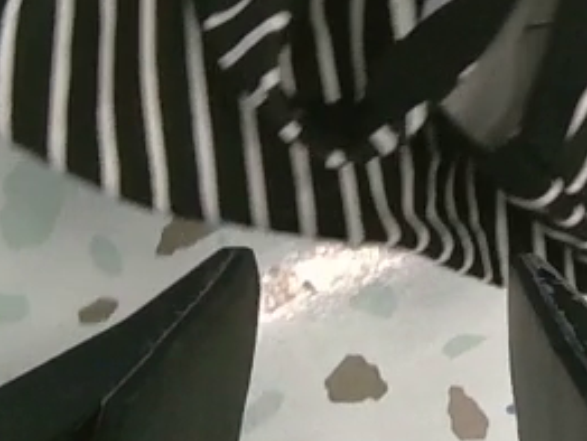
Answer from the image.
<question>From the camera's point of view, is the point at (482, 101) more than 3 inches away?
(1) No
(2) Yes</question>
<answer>2</answer>
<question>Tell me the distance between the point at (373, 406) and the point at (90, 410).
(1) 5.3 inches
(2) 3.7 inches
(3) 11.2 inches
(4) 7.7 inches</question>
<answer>4</answer>
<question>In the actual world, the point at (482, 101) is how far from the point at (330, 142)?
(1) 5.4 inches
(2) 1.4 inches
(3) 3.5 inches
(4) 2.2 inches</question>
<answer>2</answer>
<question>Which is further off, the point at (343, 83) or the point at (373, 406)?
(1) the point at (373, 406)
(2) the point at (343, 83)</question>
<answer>1</answer>
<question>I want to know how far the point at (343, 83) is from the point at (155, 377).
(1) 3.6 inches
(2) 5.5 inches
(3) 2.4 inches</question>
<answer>1</answer>
